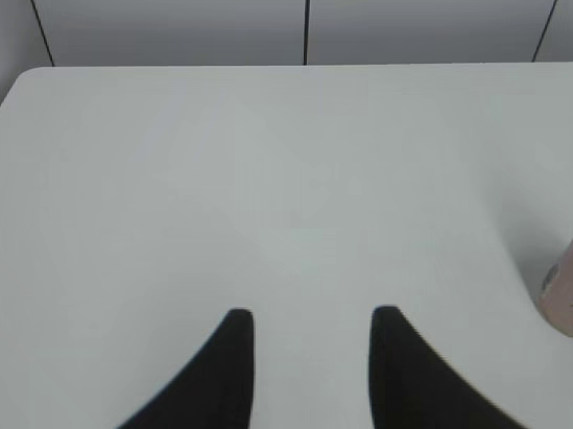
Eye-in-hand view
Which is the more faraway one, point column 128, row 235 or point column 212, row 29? point column 212, row 29
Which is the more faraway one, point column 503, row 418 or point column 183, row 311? point column 183, row 311
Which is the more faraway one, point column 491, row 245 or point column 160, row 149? point column 160, row 149
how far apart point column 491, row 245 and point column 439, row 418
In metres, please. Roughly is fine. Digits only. 0.44
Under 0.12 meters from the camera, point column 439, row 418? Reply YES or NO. YES.
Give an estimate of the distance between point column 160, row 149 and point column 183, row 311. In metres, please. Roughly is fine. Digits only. 0.22
